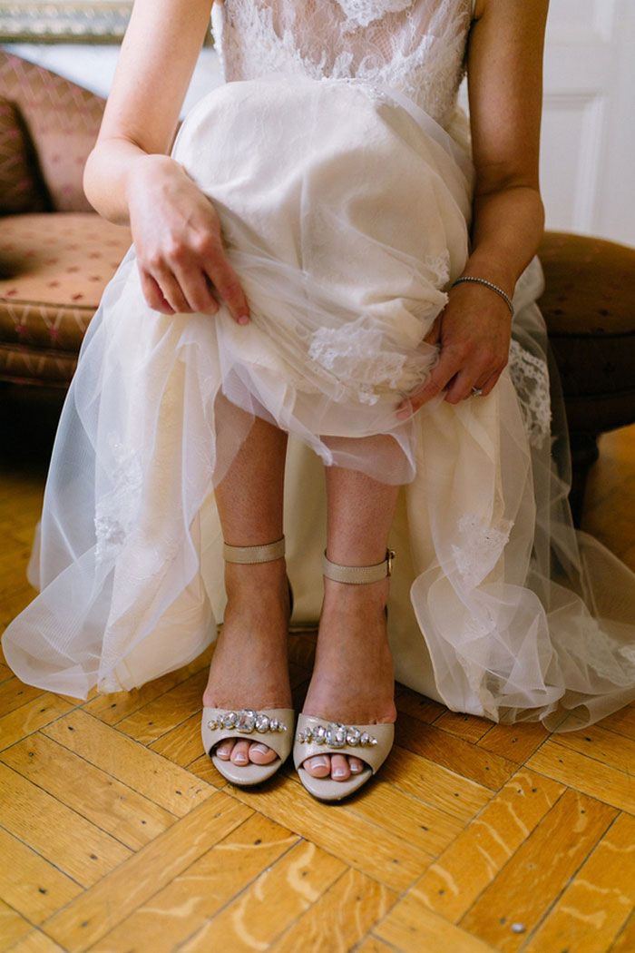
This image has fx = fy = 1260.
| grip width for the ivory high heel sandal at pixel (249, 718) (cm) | 7.9 |
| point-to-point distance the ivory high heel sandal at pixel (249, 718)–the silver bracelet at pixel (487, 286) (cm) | 44.4 |
